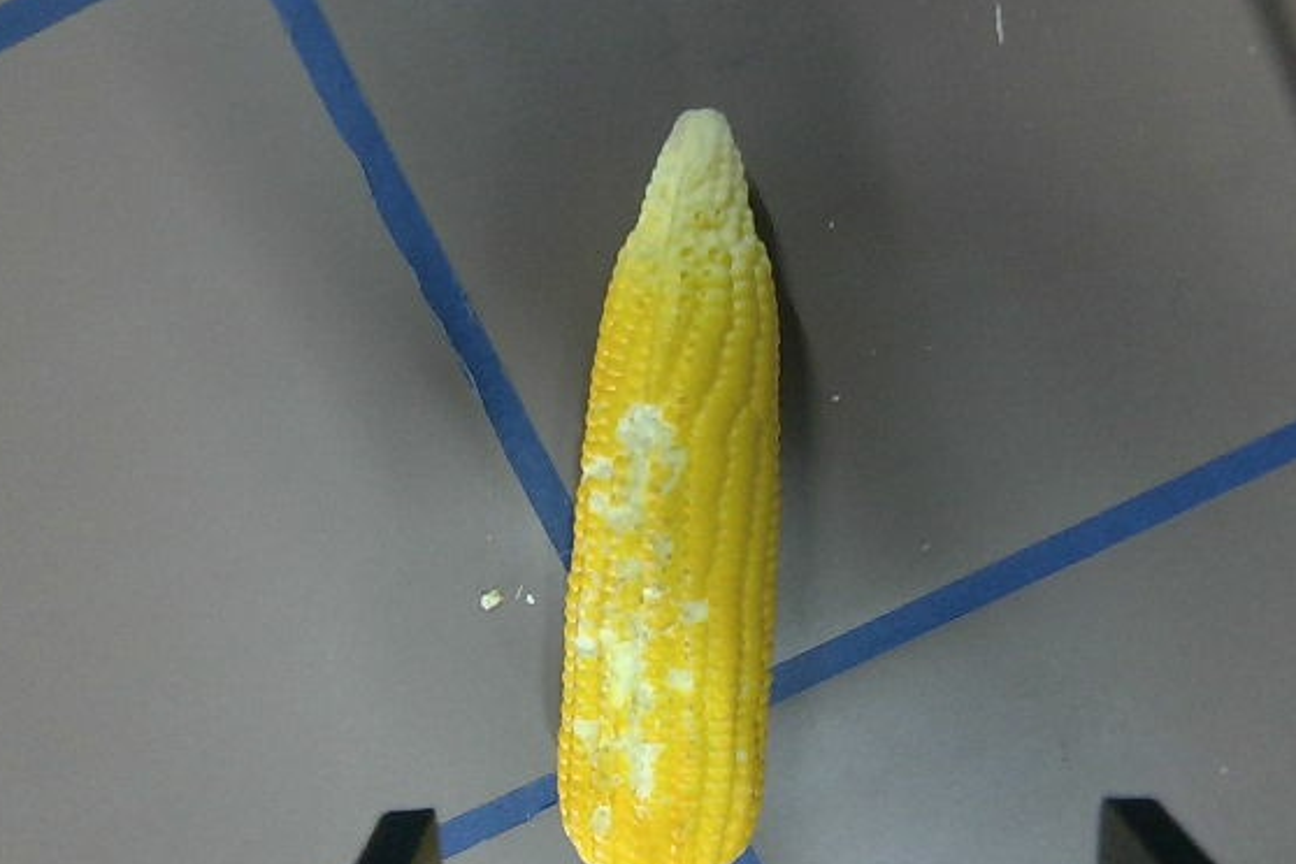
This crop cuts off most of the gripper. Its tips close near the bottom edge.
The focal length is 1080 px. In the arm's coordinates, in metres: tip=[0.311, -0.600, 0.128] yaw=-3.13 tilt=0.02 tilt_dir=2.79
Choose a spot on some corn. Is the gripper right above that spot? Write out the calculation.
Corn: pixel (667, 635)
Where the gripper would land: (726, 646)
Error right in the image: about -0.013 m
Error up in the image: about 0.004 m
Image right, in the arm's axes = (cos(yaw), sin(yaw)) = (cos(-3.13), sin(-3.13)) = (-1.000, -0.012)
Image up, in the arm's axes = (-sin(yaw), cos(yaw)) = (0.012, -1.000)
Move = error right * image right + error up * image up = -0.013 * (-1.000, -0.012) + 0.004 * (0.012, -1.000) = (0.013, -0.004) m
Goal = tip + move = (0.311, -0.600) + (0.013, -0.004) = (0.324, -0.604) m
Length of the move = sqrt(0.013^2 + (-0.004)^2) = 0.014 m
Lined up (within 0.02 m)? 0.014 < 0.02, so yes
